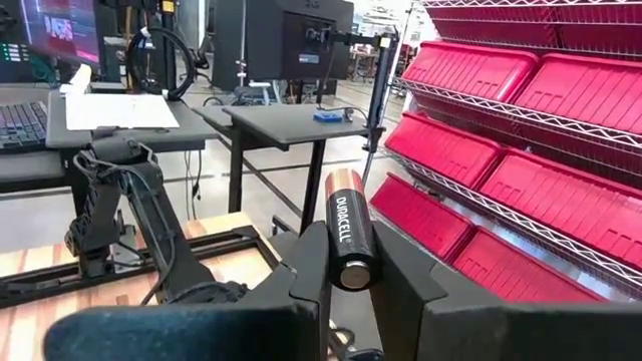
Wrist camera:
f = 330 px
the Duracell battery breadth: 1.2 cm.
